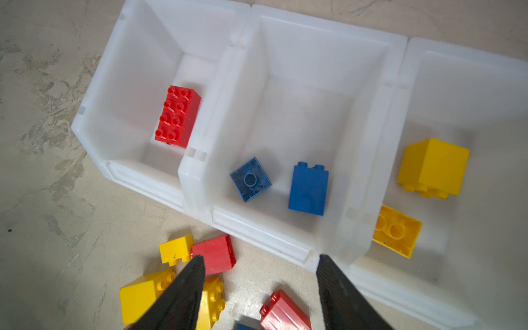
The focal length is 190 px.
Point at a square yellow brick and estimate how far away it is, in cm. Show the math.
Position in the image: (435, 161)
Edge pixels: (425, 196), (440, 141)
Apparent span = √((440 - 425)² + (196 - 141)²) = 57 px
True span ≈ 4.9 cm
Distance = focal length · true span / apparent span = 190 · 4.9 / 57 = 16.3 cm
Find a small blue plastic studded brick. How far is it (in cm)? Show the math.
Position in the image: (250, 179)
Edge pixels: (241, 166), (259, 193)
Apparent span = √((259 - 241)² + (193 - 166)²) = 32 px
True span ≈ 3.2 cm
Distance = focal length · true span / apparent span = 190 · 3.2 / 32 = 19.0 cm
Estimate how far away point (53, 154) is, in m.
0.259
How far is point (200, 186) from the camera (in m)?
0.144
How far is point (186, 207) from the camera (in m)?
0.175
